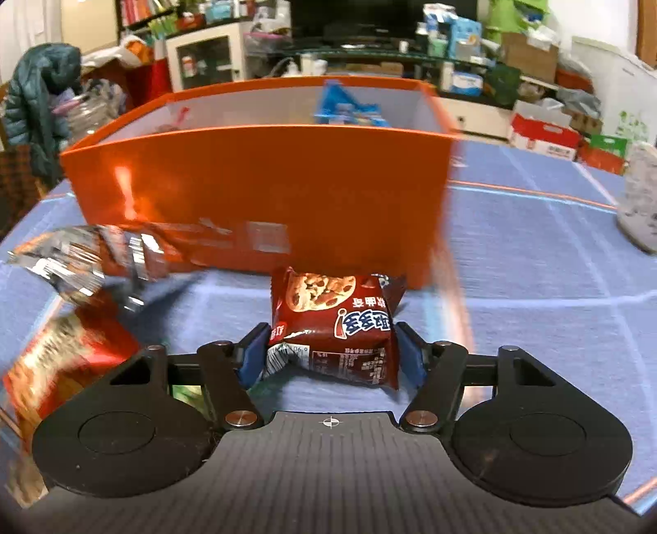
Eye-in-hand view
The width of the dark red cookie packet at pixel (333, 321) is 52 millimeters.
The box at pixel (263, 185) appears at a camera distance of 156 millimeters.
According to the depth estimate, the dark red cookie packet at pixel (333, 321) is 126 millimeters from the camera.
